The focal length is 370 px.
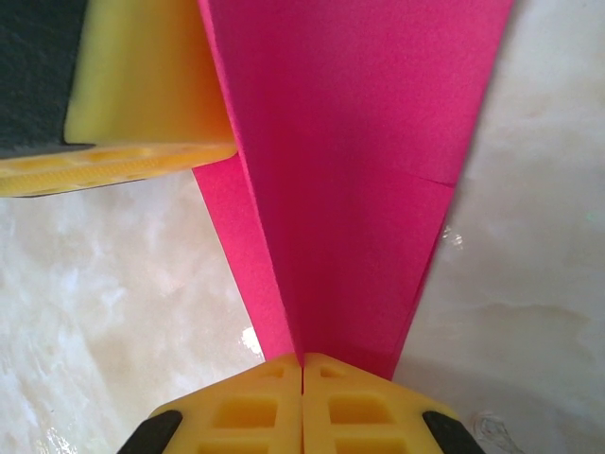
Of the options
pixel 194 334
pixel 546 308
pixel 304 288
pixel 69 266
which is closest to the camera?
pixel 546 308

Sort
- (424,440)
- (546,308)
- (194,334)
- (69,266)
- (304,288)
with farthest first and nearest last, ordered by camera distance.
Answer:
(69,266), (194,334), (304,288), (546,308), (424,440)

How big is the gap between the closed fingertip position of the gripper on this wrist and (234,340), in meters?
0.030

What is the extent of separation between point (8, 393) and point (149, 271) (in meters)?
0.118

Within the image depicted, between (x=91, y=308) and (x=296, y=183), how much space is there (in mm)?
106

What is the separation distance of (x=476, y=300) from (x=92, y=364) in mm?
144

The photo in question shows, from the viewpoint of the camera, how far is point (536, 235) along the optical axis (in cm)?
7.7

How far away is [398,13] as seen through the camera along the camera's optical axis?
0.086 metres

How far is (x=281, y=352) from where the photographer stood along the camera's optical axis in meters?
0.102

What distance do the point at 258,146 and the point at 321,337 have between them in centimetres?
5.3

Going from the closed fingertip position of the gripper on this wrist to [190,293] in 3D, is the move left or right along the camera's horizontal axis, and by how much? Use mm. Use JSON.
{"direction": "left", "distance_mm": 38}

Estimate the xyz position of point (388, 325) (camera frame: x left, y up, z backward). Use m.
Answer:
(-0.021, -0.023, -0.090)

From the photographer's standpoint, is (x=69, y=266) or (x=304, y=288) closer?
(x=304, y=288)

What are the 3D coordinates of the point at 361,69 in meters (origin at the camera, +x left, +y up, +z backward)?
(-0.014, 0.039, -0.090)

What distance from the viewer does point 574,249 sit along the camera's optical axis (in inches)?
2.90

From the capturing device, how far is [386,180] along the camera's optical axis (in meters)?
0.089

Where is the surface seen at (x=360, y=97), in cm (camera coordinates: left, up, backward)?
(-1.4, 3.3, -9.1)

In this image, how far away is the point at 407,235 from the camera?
0.287 feet

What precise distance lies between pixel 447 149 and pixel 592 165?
1.08 inches

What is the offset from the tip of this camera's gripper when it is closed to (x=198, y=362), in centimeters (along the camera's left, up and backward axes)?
(3.4, -0.8, -2.7)

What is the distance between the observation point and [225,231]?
114 millimetres

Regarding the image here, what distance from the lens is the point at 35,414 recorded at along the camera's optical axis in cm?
16.6

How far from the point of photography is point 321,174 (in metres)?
0.096

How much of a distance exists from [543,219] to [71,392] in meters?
0.180

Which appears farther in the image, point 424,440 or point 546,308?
point 546,308

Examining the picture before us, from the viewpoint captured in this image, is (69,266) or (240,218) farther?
(69,266)

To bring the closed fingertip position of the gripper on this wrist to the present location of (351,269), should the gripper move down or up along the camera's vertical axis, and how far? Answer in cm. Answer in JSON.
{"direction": "up", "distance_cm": 2.6}
